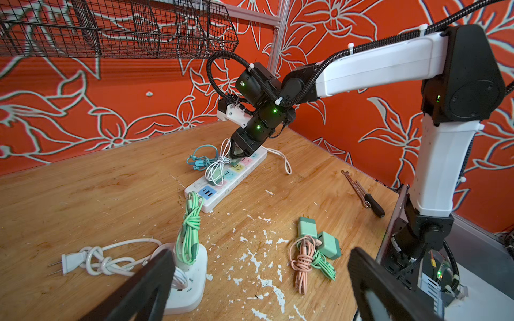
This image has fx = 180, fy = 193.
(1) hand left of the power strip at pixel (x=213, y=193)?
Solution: No
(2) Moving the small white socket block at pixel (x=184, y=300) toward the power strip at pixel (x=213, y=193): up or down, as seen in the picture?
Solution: Up
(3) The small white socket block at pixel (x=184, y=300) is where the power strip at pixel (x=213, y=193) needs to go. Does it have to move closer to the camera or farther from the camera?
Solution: Closer
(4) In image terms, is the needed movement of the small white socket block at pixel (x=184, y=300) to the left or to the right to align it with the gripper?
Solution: Right
